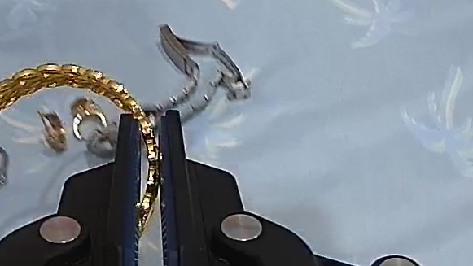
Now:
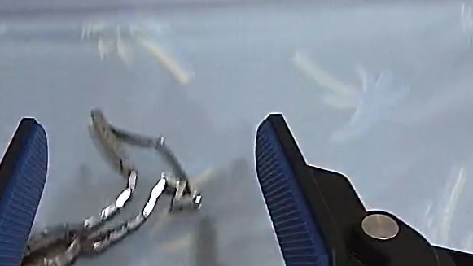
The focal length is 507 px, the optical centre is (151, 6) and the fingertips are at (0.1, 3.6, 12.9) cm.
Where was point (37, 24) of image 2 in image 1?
out of view
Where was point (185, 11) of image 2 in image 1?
out of view
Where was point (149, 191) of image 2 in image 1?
[209, 81]
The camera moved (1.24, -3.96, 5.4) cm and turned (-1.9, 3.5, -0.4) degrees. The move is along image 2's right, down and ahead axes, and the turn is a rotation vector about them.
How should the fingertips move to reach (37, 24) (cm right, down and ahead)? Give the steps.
Same point in image 1: out of view, so can't triangulate
Depth ≈ 23.9 cm
Right of the camera = (x - centre x) × depth / focal length = (37 - 151) × 23.9 / 507 = -5.4 cm
Down from the camera = (y - centre y) × depth / focal length = (24 - 6) × 23.9 / 507 = 0.8 cm
From the fingertips = (right, down, depth) - fingertips = (-5.4, 0.8, 23.9) - (0.1, 3.6, 12.9) = (-5.5, -2.8, 11.0) cm
Between the fingers? no
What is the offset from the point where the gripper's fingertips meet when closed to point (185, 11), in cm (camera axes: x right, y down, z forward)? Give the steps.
Same point in image 1: out of view, so can't triangulate
Depth ≈ 23.6 cm
Right of the camera = (x - centre x) × depth / focal length = (185 - 151) × 23.6 / 507 = 1.6 cm
Down from the camera = (y - centre y) × depth / focal length = (11 - 6) × 23.6 / 507 = 0.2 cm
From the fingertips = (right, down, depth) - fingertips = (1.6, 0.2, 23.6) - (0.1, 3.6, 12.9) = (1.5, -3.4, 10.7) cm
Between the fingers? no
